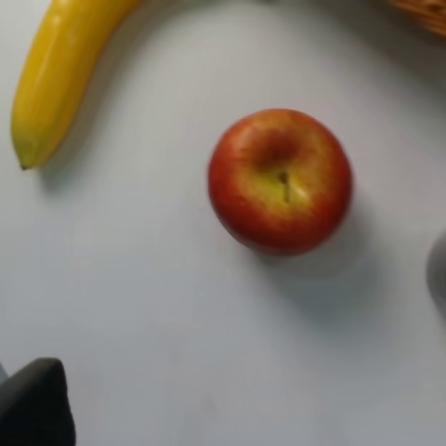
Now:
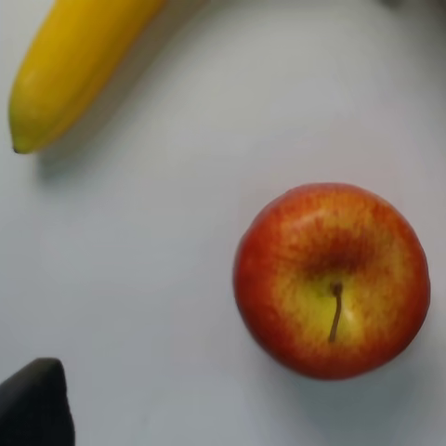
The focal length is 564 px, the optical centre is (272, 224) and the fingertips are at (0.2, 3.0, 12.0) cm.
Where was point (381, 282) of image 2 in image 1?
[311, 159]
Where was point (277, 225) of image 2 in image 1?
[227, 141]
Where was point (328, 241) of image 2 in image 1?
[264, 139]
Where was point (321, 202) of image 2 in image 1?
[254, 118]
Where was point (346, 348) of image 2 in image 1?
[302, 213]
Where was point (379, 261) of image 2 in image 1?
[305, 145]
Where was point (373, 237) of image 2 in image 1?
[295, 130]
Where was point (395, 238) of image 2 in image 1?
[311, 127]
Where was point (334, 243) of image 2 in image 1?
[269, 140]
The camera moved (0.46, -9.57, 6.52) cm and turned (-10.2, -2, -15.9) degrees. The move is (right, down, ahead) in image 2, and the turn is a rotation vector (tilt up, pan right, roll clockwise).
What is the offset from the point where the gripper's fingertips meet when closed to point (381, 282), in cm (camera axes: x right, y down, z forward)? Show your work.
Same point in image 1: (311, 159)
Lens distortion: small
Corrected for the turn = (311, 159) rotated by (10.2, 2, 15.9) degrees = (364, 72)
Disparity in y = 72 − 282 = -210 px
Pixels from centre = 72 − 224 = -152 px
Depth = (focal length × move down − pixels from centre × move ahead) ÷ disparity = (564 × (-9.57) − (-152) × 6.52) ÷ (-210) = (-5397.48 − (-991.04)) ÷ (-210) = -4406.44 ÷ (-210) = 21.0 cm
Right of the camera = (x − centre x) × depth ÷ focal length = (381 − 272) × 21.0 ÷ 564 = 4.1 cm
Down from the camera = (y − centre y) × depth ÷ focal length = (282 − 224) × 21.0 ÷ 564 = 2.2 cm
Offset = (right, down, depth) − fingertips = (4.1, 2.2, 21.0) − (0.2, 3.0, 12.0) = (3.9, -0.8, 9.0) cm
Is that point where the fingertips would close? no
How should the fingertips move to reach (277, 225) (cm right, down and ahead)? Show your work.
Same point in image 1: (227, 141)
Lens distortion: small
Corrected for the turn = (227, 141) rotated by (10.2, 2, 15.9) degrees = (285, 29)
Disparity in y = 29 − 225 = -196 px
Pixels from centre = 29 − 224 = -195 px
Depth = (focal length × move down − pixels from centre × move ahead) ÷ disparity = (564 × (-9.57) − (-195) × 6.52) ÷ (-196) = (-5397.48 − (-1271.4)) ÷ (-196) = -4126.08 ÷ (-196) = 21.1 cm
Right of the camera = (x − centre x) × depth ÷ focal length = (277 − 272) × 21.1 ÷ 564 = 0.2 cm
Down from the camera = (y − centre y) × depth ÷ focal length = (225 − 224) × 21.1 ÷ 564 = 0.0 cm
Offset = (right, down, depth) − fingertips = (0.2, 0.0, 21.1) − (0.2, 3.0, 12.0) = (0.0, -3.0, 9.1) cm
Is that point where the fingertips would close? no
